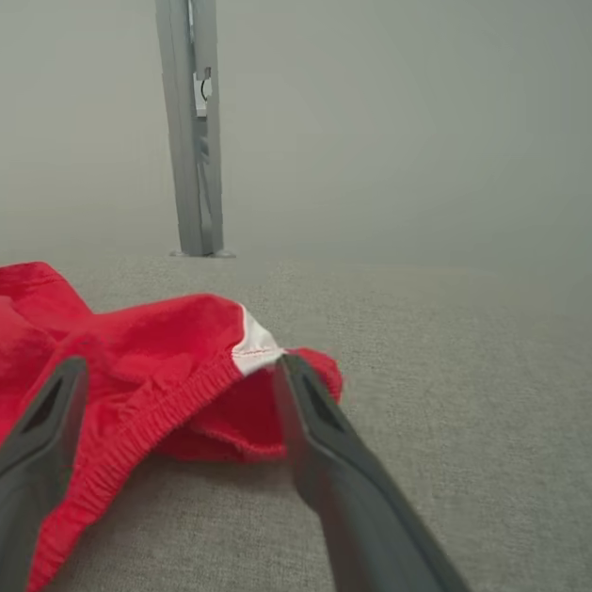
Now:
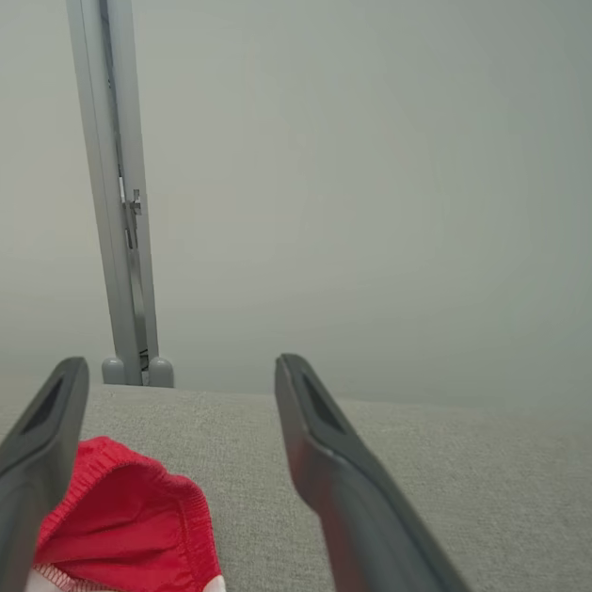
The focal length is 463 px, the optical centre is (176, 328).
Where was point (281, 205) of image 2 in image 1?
[360, 80]
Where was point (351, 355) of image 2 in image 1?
[421, 243]
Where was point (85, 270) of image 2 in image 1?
[152, 159]
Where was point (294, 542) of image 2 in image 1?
[394, 358]
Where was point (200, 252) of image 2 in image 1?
[270, 136]
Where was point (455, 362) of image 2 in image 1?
[529, 249]
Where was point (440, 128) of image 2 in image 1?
out of view
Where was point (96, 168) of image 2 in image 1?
[166, 47]
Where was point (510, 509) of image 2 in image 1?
out of view
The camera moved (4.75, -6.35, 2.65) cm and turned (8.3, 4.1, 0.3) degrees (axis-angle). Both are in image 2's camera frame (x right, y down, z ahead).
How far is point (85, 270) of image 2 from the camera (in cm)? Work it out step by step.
Same point in image 1: (152, 159)
Lens distortion: small
With the camera's turn undone = (152, 159) rotated by (-8.3, -4.1, -0.3) degrees = (120, 231)
Disparity in y = 231 − 270 = -39 px
Pixels from centre = 231 − 328 = -97 px
Depth = (focal length × move down − pixels from centre × move ahead) / disparity = (463 × (-6.35) − (-97) × 2.65) / (-39) = (-2940.05 − (-257.05)) / (-39) = -2683 / (-39) = 68.8 cm
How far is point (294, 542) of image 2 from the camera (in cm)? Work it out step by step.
Same point in image 1: (394, 358)
Lens distortion: small
With the camera's turn undone = (394, 358) rotated by (-8.3, -4.1, -0.3) degrees = (359, 423)
Disparity in y = 423 − 542 = -119 px
Pixels from centre = 423 − 328 = 95 px
Depth = (focal length × move down − pixels from centre × move ahead) / disparity = (463 × (-6.35) − 95 × 2.65) / (-119) = (-2940.05 − 251.75) / (-119) = -3191.8 / (-119) = 26.8 cm
